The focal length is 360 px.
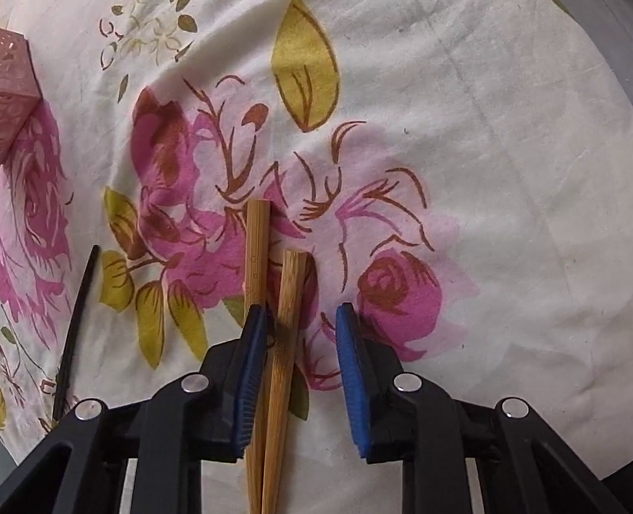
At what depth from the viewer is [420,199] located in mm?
114

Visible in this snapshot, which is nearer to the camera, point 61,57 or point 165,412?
point 165,412

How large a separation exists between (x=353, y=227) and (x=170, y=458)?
9.1cm

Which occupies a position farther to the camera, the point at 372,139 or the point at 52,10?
the point at 52,10

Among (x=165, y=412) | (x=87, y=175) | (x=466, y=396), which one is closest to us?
(x=165, y=412)

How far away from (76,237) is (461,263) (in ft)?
0.59

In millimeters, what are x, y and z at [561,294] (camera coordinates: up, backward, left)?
(-15, -105, -88)

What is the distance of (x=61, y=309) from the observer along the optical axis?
16.9 cm

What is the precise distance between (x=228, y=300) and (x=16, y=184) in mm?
168

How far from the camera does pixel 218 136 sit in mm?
125

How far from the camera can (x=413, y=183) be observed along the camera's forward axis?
11.3 centimetres

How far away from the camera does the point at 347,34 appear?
10.6 centimetres

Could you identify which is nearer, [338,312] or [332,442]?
[338,312]

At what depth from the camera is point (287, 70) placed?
113 millimetres

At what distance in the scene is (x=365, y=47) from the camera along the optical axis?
0.11m

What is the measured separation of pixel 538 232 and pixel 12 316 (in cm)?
31.4

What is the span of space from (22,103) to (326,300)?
7.90 inches

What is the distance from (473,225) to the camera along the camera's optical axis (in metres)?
0.11

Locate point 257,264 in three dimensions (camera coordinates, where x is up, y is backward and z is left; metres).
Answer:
(-0.003, -0.128, 0.021)

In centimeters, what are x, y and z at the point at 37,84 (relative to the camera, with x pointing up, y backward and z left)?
(10.1, -14.5, 16.9)

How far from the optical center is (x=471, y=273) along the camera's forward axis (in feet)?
0.37

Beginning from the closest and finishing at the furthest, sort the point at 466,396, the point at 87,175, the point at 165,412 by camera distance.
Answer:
1. the point at 165,412
2. the point at 466,396
3. the point at 87,175

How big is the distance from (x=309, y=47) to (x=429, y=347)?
116mm
